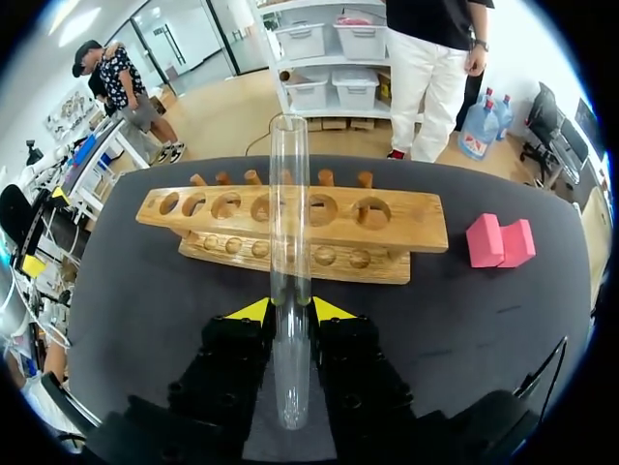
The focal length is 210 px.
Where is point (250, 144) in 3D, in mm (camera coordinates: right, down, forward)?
(-384, -662, 1555)

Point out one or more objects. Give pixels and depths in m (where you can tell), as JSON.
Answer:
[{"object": "rack", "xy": [325, 233], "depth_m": 0.104}, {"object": "pink block", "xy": [500, 241]}, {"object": "clear glass test tube", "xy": [288, 263]}]

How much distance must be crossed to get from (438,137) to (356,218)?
40.78 inches

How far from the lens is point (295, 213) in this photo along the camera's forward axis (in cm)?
10.4

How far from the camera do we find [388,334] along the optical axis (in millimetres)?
142

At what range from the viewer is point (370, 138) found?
4.243ft

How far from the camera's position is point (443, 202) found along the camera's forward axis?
0.186 meters

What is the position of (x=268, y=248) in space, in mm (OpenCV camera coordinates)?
(-26, 21, 186)

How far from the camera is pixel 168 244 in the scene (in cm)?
23.1

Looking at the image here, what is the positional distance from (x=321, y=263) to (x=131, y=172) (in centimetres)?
48.7

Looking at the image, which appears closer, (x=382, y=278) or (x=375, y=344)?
(x=375, y=344)

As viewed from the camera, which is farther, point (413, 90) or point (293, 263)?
point (413, 90)

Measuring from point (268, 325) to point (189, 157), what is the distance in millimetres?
2033

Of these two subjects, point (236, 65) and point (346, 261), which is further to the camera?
point (236, 65)

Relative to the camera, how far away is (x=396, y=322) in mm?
146

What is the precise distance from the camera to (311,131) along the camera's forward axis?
4.735ft

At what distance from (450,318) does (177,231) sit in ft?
0.901

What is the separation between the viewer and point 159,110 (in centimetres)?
260.0
